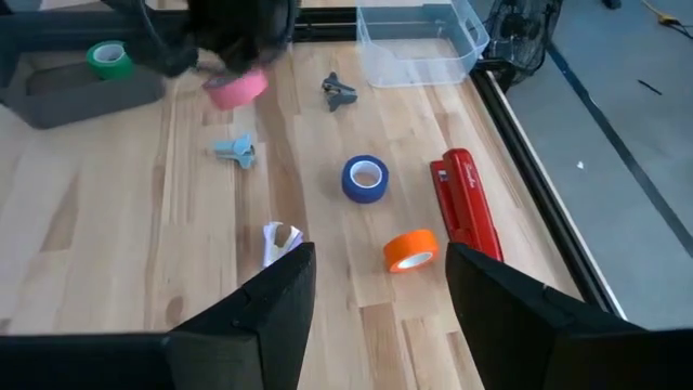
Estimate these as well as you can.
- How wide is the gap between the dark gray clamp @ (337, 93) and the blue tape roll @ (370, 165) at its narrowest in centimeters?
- 11 cm
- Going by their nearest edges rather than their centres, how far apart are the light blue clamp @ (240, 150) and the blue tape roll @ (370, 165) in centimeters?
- 12 cm
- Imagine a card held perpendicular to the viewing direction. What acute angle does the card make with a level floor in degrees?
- 31°
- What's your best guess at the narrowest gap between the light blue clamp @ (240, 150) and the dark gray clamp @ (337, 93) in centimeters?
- 14 cm
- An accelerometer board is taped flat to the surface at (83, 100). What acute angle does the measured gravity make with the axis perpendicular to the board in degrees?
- 88°
